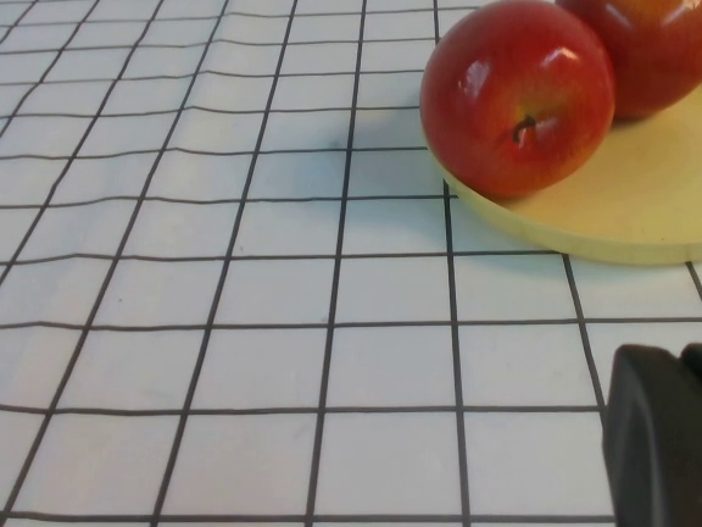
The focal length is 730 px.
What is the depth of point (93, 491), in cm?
24.3
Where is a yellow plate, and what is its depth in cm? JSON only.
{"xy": [680, 184], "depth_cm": 33.8}
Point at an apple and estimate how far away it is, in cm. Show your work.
Position in the image: (518, 84)
Endpoints: (445, 168), (587, 26)
Size in pixels = √((587 − 445)² + (168 − 26)²) = 201 px
Real size ≈ 8.0 cm
Distance from the camera = focal length × real size ÷ size in pixels = 730 × 8.0 ÷ 201 = 29.1 cm
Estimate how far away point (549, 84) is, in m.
0.29
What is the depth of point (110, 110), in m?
0.42
